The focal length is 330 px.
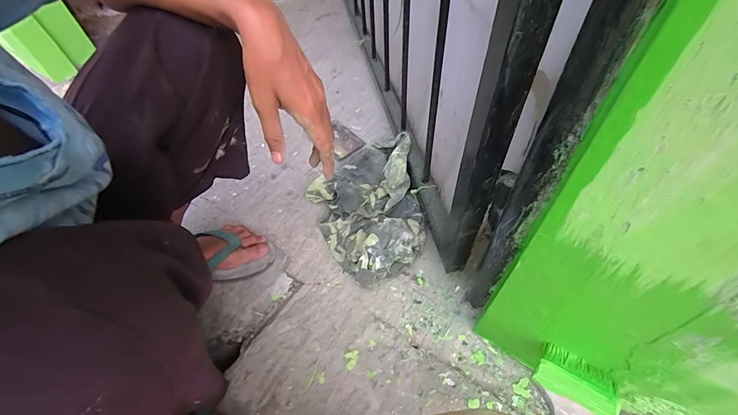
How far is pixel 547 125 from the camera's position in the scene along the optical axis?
0.256m

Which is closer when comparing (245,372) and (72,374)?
(72,374)

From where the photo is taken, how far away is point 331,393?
18.08 inches

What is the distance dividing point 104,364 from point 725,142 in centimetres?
31.8

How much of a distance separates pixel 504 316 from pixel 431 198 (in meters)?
0.226

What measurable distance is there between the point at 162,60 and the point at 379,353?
45.2cm

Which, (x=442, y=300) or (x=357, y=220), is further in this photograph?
(x=357, y=220)

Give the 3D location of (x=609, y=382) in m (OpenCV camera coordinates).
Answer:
(0.259, 0.189, 0.358)

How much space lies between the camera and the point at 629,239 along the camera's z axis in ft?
0.784

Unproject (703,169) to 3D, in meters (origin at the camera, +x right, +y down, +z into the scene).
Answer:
(0.186, -0.021, 0.185)

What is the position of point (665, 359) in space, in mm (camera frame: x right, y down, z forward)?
(266, 137, 298)

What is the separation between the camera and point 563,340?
0.372m

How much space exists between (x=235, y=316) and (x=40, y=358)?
1.421 ft

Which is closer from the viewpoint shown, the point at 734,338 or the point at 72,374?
the point at 72,374

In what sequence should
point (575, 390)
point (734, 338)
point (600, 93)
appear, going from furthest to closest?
1. point (575, 390)
2. point (734, 338)
3. point (600, 93)

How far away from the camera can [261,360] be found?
49.4 cm

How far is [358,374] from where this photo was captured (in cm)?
47.7

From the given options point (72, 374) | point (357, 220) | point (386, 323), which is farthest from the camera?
point (357, 220)

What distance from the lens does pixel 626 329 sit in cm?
30.2

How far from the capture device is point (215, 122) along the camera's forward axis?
0.387m

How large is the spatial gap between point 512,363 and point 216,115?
1.646 feet

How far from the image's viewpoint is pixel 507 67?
9.96 inches

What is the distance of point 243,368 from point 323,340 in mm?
121
